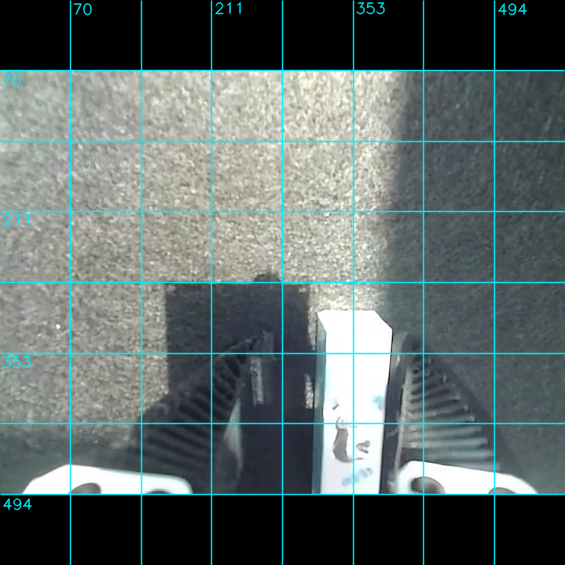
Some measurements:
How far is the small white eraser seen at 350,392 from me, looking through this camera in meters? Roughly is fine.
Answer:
0.11 m
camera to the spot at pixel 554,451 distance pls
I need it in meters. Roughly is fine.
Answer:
0.15 m
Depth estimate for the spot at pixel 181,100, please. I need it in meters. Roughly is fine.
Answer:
0.12 m
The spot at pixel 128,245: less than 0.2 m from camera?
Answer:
yes
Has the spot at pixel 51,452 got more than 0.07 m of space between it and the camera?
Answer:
yes
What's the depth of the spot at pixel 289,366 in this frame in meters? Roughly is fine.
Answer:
0.14 m
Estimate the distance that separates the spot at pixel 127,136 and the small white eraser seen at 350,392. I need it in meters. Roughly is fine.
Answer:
0.09 m
